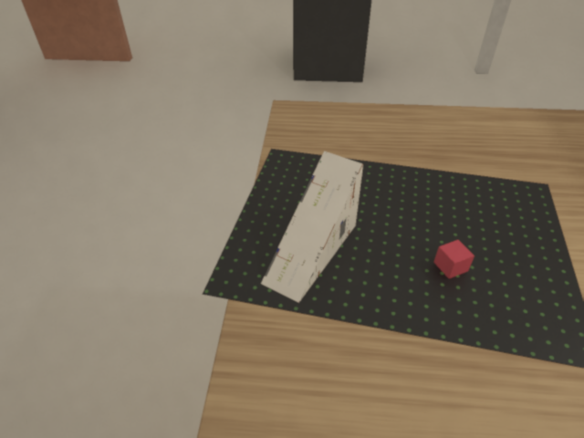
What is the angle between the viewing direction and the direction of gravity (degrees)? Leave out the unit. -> 47
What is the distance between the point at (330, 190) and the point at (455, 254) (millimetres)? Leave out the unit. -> 166
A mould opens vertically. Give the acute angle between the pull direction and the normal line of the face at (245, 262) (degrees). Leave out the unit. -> 0
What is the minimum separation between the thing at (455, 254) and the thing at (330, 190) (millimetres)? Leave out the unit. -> 113
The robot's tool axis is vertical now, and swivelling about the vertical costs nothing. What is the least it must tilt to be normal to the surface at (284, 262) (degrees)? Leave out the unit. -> 35
